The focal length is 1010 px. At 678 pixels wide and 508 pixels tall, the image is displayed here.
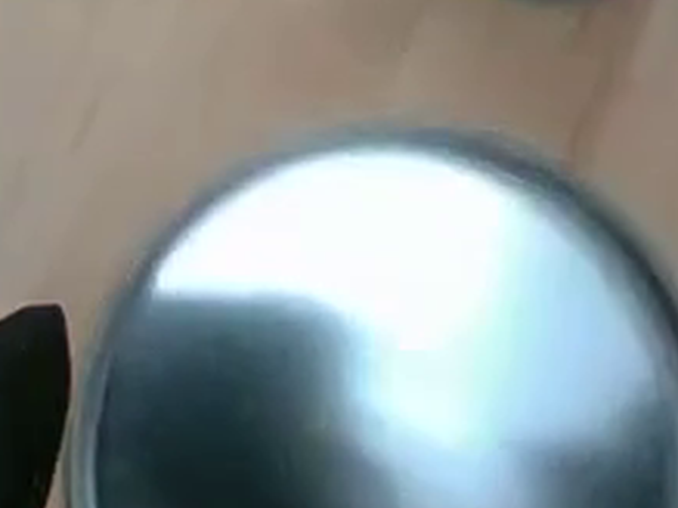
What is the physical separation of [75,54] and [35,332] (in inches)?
4.40

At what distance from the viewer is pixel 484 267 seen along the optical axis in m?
0.105

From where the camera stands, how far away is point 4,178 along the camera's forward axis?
7.50 inches

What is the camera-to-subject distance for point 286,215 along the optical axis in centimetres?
10.4

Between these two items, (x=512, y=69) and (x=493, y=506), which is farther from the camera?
(x=512, y=69)

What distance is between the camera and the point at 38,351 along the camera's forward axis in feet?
0.319

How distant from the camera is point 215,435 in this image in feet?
0.328

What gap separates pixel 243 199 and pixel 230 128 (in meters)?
0.098

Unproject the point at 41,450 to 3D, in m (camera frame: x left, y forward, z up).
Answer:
(0.029, 0.099, -0.019)

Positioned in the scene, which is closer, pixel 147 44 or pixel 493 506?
pixel 493 506

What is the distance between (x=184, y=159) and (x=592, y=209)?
4.20 inches

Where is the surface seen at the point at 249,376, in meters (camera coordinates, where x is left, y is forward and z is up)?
(0.009, 0.101, -0.012)

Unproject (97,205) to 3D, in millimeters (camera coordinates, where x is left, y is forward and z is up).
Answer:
(46, 192, 10)

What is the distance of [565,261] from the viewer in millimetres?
106

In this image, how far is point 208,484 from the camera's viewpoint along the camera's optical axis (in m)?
0.099

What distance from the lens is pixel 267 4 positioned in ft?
0.670

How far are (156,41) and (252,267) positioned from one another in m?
0.110

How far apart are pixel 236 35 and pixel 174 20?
1.3cm

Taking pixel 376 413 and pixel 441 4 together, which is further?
pixel 441 4

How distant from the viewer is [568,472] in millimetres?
103
